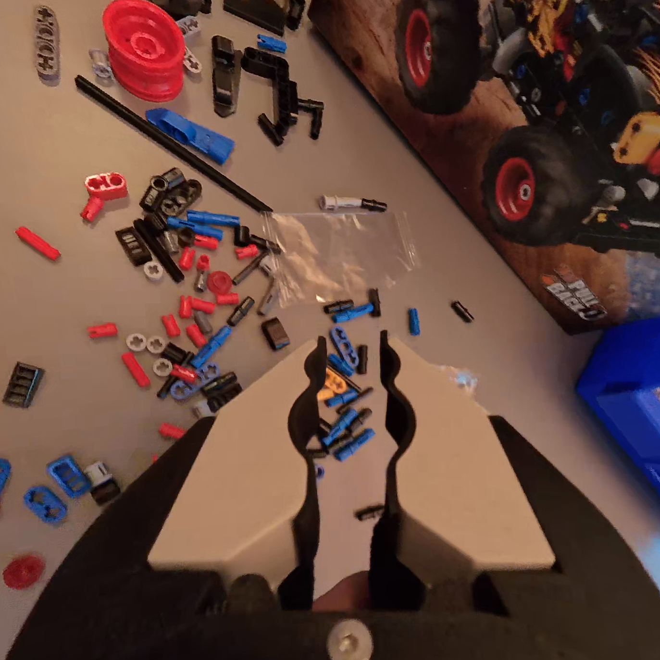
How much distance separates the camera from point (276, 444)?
Approx. 8.3 cm

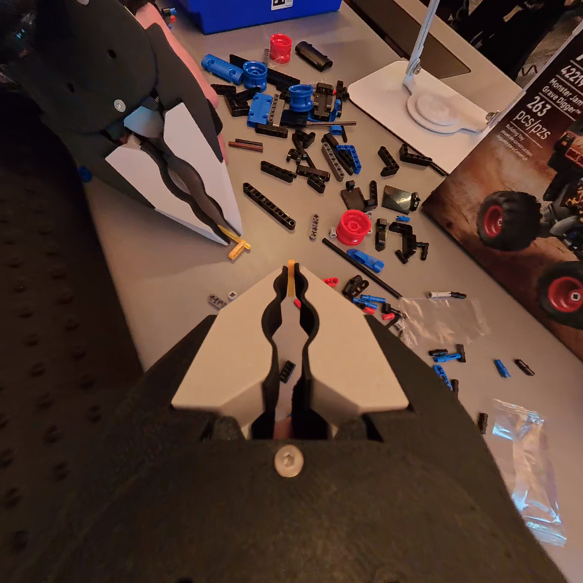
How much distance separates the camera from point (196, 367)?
Approx. 7.3 cm

